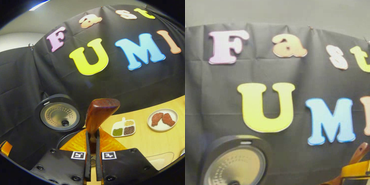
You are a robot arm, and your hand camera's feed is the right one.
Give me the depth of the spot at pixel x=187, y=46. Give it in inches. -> About 40.3 in from the camera.
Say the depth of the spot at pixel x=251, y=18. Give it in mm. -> 2585 mm.
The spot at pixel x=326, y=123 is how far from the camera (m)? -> I'd say 1.002 m.
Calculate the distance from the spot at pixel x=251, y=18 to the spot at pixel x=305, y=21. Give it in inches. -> approx 38.2 in
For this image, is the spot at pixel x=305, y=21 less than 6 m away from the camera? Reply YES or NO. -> YES
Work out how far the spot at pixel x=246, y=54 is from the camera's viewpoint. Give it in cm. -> Maybe 108.2 cm.
